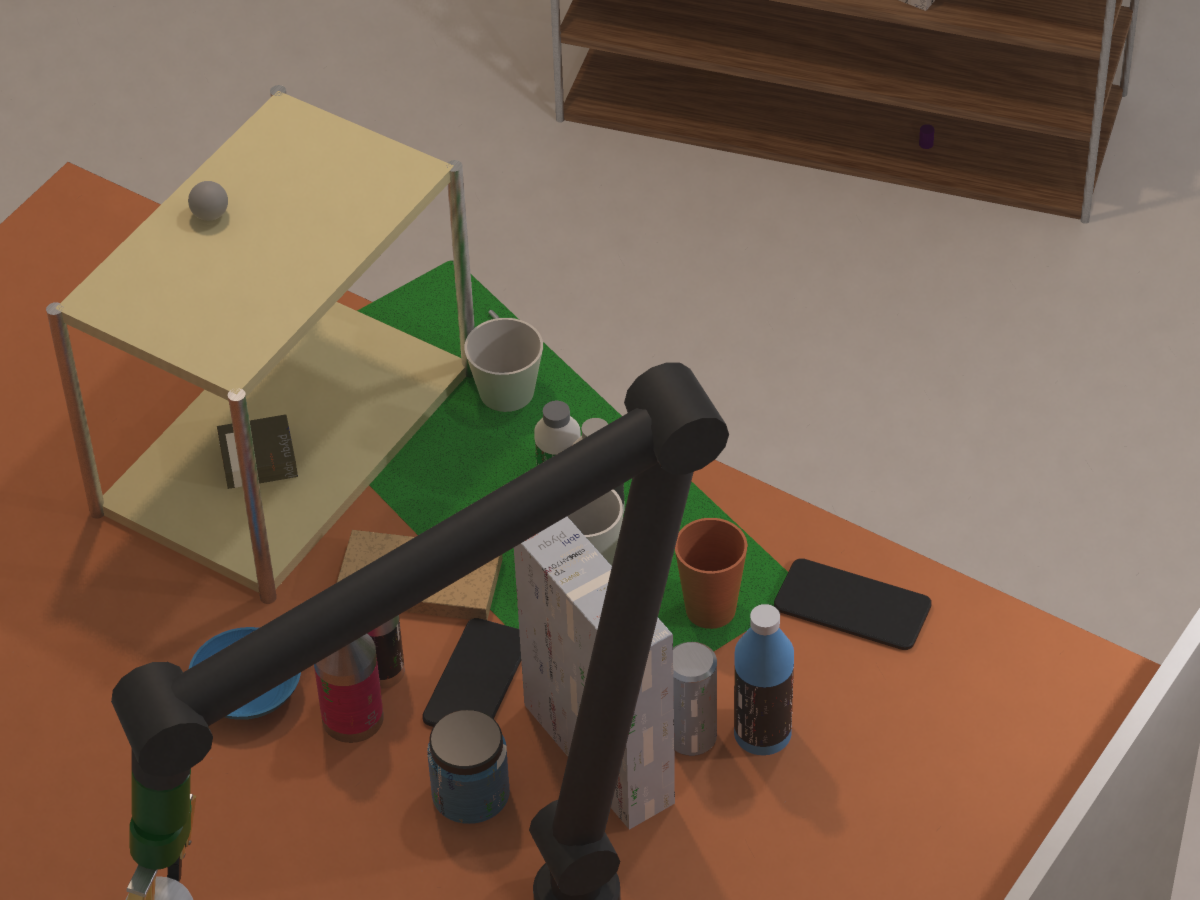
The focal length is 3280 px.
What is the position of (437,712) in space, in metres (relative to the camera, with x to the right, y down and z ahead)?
(-0.173, 0.279, 3.485)

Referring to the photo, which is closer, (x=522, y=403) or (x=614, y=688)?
(x=614, y=688)

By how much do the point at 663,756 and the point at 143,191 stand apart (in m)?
1.93

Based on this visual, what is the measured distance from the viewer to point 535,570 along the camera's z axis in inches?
129.11

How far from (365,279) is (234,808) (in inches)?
60.70

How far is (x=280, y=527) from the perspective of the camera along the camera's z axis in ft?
11.98

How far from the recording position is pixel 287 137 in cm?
362.0

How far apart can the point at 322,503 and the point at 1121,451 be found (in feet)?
4.49

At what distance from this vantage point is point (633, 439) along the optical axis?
2825 mm

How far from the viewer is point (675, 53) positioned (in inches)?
192.32

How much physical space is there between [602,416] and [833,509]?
807 mm

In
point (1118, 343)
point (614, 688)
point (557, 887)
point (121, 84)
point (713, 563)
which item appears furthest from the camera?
point (121, 84)

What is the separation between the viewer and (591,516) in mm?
3625

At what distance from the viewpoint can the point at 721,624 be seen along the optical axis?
140.17 inches

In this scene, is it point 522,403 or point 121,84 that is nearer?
point 522,403

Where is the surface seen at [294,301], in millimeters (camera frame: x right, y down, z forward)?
(-322, -156, 3450)

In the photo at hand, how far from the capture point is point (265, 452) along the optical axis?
3.69 m
